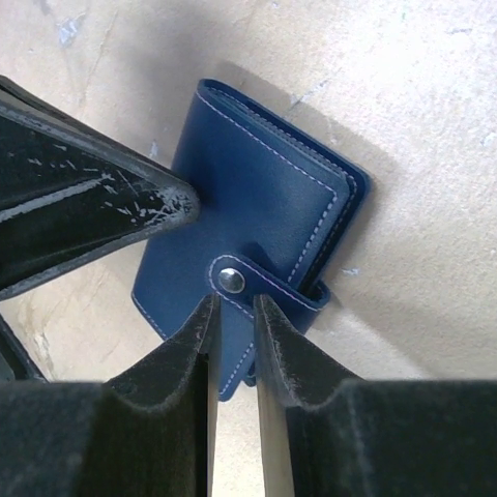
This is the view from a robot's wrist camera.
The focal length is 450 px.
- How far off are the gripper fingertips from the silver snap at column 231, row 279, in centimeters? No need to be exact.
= 1
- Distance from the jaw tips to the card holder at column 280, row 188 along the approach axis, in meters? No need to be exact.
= 0.03
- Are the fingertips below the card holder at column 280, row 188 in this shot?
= yes
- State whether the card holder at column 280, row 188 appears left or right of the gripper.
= right
